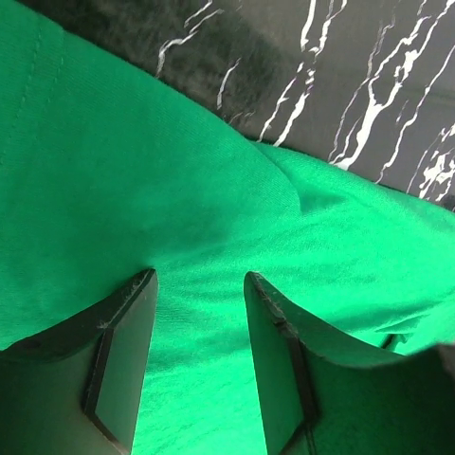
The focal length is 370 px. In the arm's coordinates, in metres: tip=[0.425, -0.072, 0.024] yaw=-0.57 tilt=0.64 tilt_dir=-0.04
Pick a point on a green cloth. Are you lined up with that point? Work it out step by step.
Green cloth: at (61, 174)
Where the gripper would land, going straight down: (186, 267)
Offset right in the image ≈ -0.042 m
Offset up in the image ≈ 0.051 m
Image right, in the arm's axes = (cos(yaw), sin(yaw)) = (cos(-0.57), sin(-0.57)) = (0.842, -0.540)
Image up, in the arm's axes = (-sin(yaw), cos(yaw)) = (0.540, 0.842)
Move = offset right · image right + offset up · image up = -0.042 · (0.842, -0.540) + 0.051 · (0.540, 0.842) = (-0.008, 0.066) m
New position = tip + move = (0.425, -0.072) + (-0.008, 0.066) = (0.417, -0.006) m
Distance to move = √((-0.008)² + 0.066²) = 0.066 m
Lined up (within 0.02 m)? 0.066 ≥ 0.02, so no
